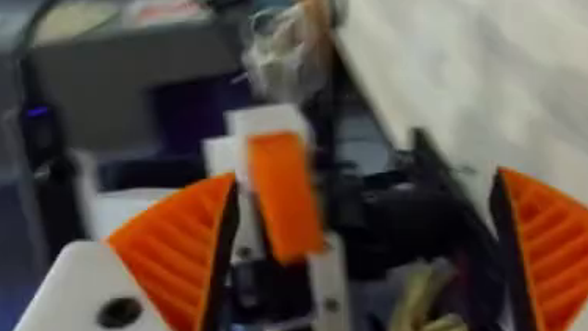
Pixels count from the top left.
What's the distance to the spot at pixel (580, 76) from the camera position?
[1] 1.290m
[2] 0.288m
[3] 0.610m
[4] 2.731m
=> 2
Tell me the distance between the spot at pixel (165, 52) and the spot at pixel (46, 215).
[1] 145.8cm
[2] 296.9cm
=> 2
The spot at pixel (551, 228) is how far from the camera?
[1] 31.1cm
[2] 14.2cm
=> 2
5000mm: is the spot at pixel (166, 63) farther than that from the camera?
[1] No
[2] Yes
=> 1
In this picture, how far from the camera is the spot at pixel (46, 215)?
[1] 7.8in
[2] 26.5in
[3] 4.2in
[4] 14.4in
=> 4
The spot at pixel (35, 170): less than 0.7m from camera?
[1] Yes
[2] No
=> 1
